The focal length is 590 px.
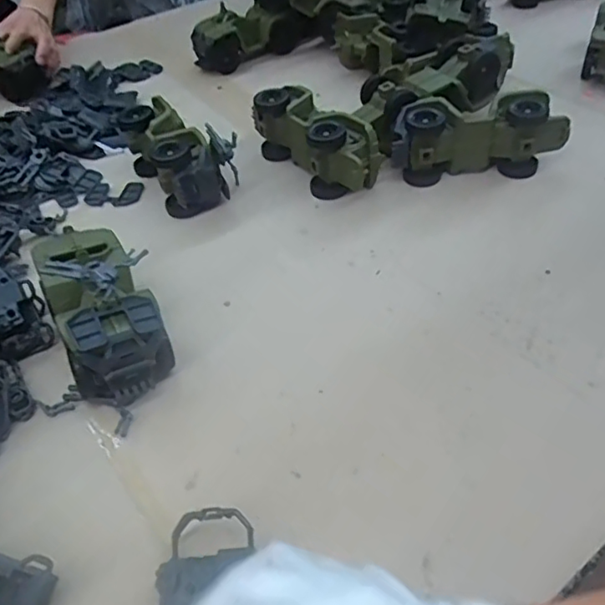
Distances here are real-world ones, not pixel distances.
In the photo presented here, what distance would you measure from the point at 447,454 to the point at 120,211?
473 mm

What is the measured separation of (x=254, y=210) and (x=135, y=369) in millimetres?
283

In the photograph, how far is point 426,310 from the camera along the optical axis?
548mm

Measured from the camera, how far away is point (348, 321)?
21.55 inches

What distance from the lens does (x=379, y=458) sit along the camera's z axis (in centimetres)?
44.1

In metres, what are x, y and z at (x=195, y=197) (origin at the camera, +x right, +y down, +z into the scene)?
(-0.120, -0.118, 0.659)

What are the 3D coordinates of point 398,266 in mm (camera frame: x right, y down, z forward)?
(96, -37, 592)

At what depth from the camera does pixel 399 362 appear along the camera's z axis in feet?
1.661

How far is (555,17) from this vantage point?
1.057 m

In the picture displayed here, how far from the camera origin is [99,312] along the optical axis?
0.465 metres

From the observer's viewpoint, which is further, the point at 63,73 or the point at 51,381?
the point at 63,73

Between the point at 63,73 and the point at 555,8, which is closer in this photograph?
the point at 63,73

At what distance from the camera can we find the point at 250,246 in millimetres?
644

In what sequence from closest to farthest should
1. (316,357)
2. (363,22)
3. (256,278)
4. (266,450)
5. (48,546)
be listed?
(48,546), (266,450), (316,357), (256,278), (363,22)

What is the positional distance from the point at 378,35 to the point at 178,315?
54.1cm

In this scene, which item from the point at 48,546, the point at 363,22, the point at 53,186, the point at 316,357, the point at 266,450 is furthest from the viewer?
the point at 363,22

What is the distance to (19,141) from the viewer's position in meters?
0.763

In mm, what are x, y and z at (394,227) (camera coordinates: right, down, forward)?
(99, -80, 630)

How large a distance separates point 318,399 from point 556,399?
190 mm

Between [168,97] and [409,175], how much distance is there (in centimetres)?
45.4

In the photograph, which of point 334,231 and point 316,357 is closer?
point 316,357

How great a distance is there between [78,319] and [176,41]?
730 mm

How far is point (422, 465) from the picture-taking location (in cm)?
43.4
